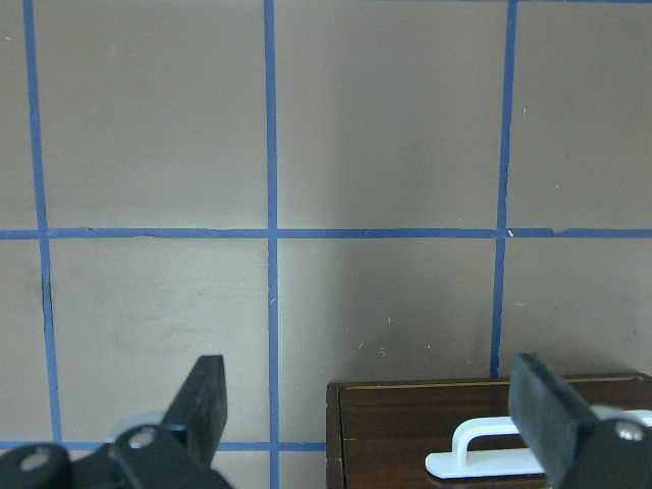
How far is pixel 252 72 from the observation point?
1.572ft

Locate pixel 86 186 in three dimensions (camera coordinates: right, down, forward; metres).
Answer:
(-0.256, -0.058, 0.491)

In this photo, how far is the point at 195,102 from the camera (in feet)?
1.582

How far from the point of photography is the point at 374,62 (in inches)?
18.86

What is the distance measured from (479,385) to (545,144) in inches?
10.27

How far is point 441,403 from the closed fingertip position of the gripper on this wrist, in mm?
340

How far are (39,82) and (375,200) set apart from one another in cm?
36.1

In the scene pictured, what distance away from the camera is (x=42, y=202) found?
49.3cm

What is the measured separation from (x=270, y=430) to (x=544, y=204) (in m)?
0.382

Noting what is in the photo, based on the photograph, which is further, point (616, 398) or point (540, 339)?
point (540, 339)

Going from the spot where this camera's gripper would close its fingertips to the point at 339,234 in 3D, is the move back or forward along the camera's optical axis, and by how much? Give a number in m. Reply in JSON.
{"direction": "forward", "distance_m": 0.340}

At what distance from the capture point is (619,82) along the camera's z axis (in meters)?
0.484

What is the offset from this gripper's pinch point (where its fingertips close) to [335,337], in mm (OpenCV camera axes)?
(-9, 63, 353)

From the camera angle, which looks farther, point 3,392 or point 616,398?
point 3,392

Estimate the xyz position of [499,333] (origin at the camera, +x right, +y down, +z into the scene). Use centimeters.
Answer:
(17.9, 9.8, 51.3)

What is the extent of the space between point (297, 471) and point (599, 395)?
32.7 cm

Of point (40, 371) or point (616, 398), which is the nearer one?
point (616, 398)

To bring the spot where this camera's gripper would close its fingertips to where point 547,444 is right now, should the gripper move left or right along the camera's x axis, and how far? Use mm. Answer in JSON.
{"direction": "right", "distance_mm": 42}

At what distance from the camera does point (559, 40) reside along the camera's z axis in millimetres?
479

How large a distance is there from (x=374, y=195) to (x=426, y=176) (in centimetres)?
5.7

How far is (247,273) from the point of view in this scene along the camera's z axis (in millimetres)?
503

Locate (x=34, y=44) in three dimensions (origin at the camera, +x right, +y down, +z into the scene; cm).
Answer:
(-30.0, -19.9, 47.4)

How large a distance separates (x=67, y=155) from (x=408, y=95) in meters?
0.353

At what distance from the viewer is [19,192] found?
49.1 centimetres

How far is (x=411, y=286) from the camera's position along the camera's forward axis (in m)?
0.506
